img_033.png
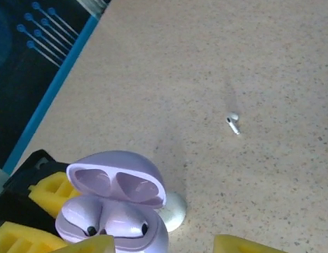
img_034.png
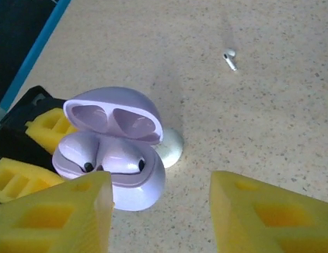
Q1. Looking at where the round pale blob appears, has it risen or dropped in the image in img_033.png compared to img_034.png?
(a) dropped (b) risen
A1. (a)

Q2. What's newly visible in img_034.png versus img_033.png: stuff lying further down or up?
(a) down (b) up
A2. (a)

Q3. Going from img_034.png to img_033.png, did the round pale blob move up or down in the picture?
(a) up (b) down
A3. (b)

